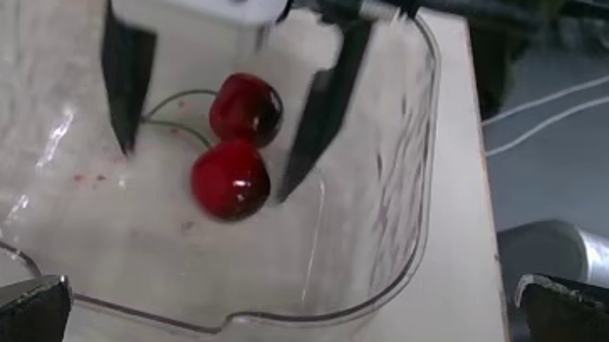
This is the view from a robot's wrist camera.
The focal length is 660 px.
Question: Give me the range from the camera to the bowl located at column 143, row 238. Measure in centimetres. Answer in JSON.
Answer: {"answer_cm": 25.9}

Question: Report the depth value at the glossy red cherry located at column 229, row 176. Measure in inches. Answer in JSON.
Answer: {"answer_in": 9.8}

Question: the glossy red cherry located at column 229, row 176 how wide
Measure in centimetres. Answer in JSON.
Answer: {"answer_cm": 2.9}

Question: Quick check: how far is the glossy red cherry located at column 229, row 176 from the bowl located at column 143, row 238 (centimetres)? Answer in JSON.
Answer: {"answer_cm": 4.2}

